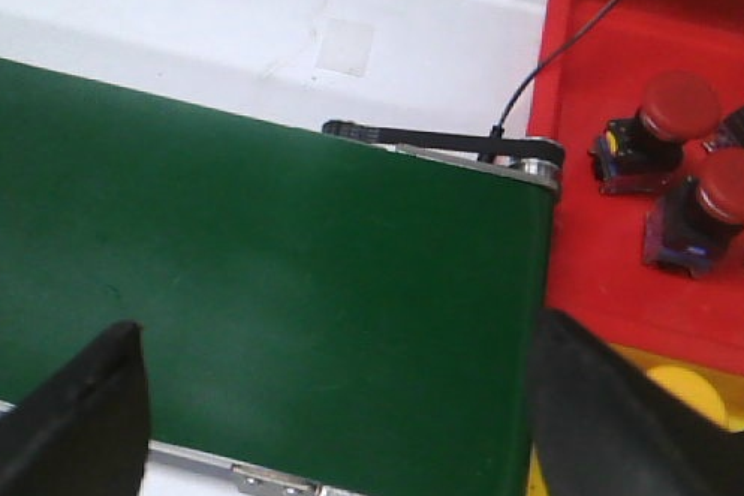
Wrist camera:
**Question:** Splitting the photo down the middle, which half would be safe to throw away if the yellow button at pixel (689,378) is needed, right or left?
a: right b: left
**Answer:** b

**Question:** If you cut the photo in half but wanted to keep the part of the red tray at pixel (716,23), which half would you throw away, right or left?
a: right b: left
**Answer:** b

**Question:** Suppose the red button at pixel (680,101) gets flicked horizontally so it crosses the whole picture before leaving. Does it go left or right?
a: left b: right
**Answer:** a

